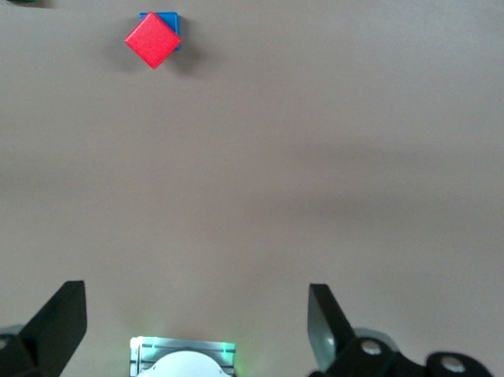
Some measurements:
Question: to point at the red block at pixel (152, 40) how must the gripper move in left right and up down
Answer: 3.0 inches left, 6.5 inches up.

Question: find the forward offset of the red block at pixel (152, 40) from the fingertips along the approach axis
Answer: 12.6 inches.

